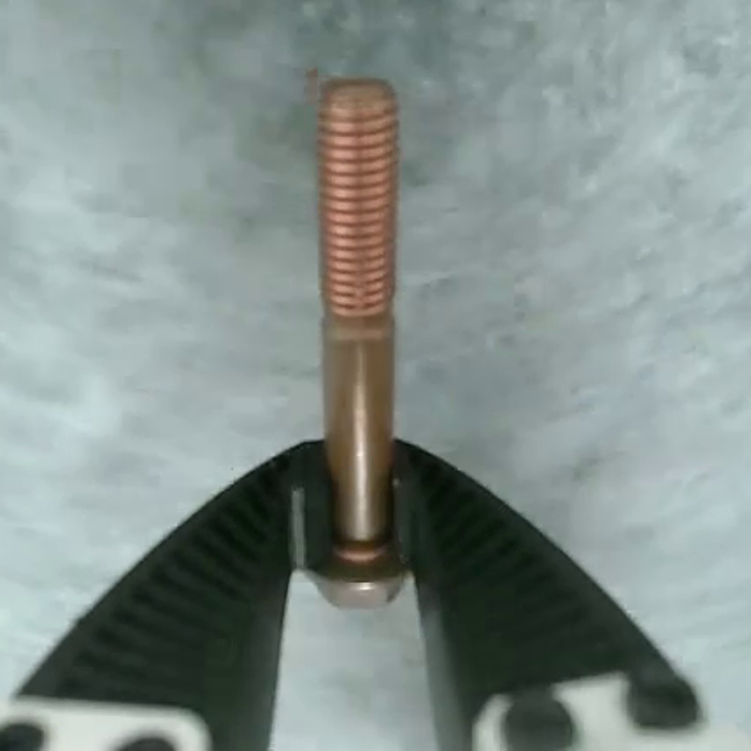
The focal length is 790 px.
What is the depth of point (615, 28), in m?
0.14
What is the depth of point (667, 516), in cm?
20.1
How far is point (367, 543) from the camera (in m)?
0.12
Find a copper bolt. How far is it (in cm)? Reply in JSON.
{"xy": [357, 144], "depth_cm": 10.2}
